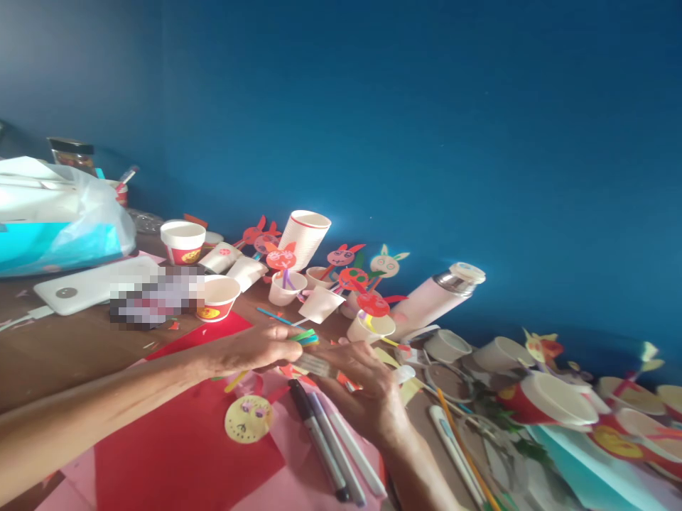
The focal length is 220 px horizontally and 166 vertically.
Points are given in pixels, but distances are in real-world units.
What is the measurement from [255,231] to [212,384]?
350 mm

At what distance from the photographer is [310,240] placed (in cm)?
39.5

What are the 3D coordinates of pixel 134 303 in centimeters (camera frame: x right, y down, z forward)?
(-30.3, 9.5, 28.4)

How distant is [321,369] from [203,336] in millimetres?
216

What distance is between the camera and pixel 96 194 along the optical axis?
0.961ft

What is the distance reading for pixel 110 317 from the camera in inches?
10.60

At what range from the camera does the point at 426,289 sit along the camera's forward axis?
0.40 meters

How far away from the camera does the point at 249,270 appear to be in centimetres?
40.0

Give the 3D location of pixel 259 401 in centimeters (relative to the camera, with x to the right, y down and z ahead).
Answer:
(-10.4, 24.7, 27.0)

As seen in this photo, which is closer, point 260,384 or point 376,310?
point 260,384

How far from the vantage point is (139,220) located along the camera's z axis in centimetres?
43.2

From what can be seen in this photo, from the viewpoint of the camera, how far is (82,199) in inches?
11.33

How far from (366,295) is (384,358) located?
0.17 metres

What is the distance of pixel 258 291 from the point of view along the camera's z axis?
0.44 meters

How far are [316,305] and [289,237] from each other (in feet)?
0.56

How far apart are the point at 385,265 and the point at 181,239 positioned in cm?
39.1

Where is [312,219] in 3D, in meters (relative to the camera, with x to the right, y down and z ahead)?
(-0.051, -0.086, 0.391)

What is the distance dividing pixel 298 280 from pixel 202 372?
263 mm

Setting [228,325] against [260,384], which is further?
[228,325]

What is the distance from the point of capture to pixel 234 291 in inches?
13.28
